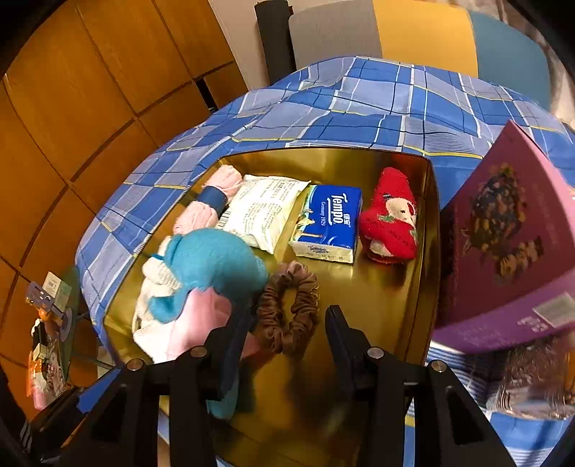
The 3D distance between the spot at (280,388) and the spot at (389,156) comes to 9.1 inches.
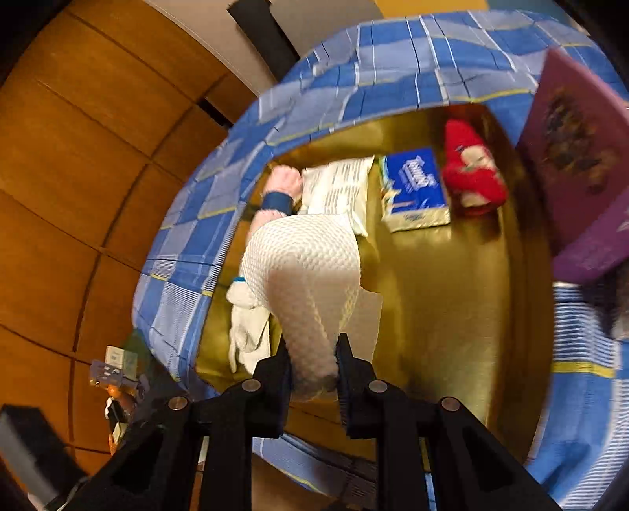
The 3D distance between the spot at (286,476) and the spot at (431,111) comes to 14.5 inches.
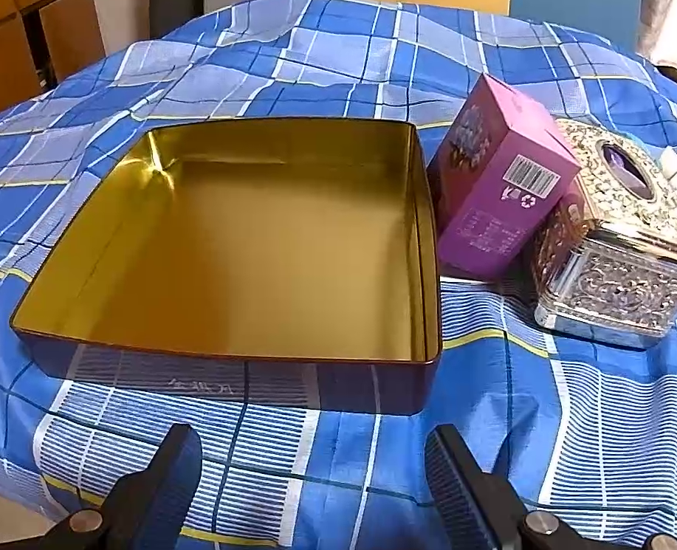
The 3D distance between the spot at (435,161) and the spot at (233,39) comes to 24.6 inches.
